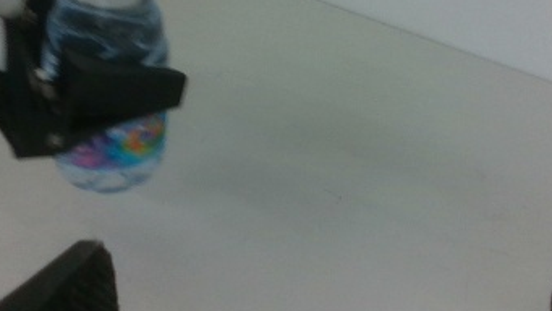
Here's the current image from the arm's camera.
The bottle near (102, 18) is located 263 mm from the end effector's fingertips.
